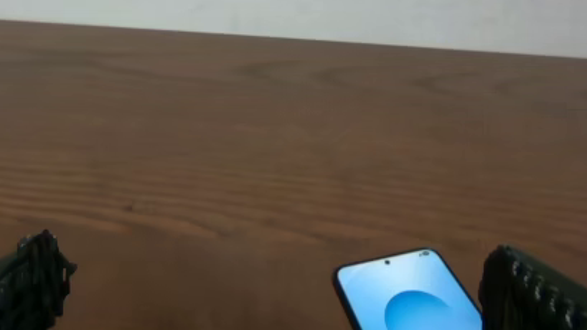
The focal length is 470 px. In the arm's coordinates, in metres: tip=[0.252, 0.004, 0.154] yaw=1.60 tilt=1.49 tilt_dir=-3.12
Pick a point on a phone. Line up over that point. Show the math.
Phone: pixel (408, 304)
Spot straight below the gripper: below the picture
Error right in the picture ≈ 0.090 m
Error up in the picture ≈ 0.110 m
Picture right, in the arm's axes = (cos(yaw), sin(yaw)) = (cos(1.60), sin(1.60)) = (-0.029, 1.000)
Picture up, in the arm's axes = (-sin(yaw), cos(yaw)) = (-1.000, -0.029)
Move = error right · picture right + error up · picture up = 0.090 · (-0.029, 1.000) + 0.110 · (-1.000, -0.029) = (-0.113, 0.087) m
New position = tip + move = (0.252, 0.004) + (-0.113, 0.087) = (0.139, 0.091) m
Length of the move = √((-0.113)² + 0.087²) = 0.143 m
Lined up to begin with (within 0.02 m)? 0.143 ≥ 0.02, so no
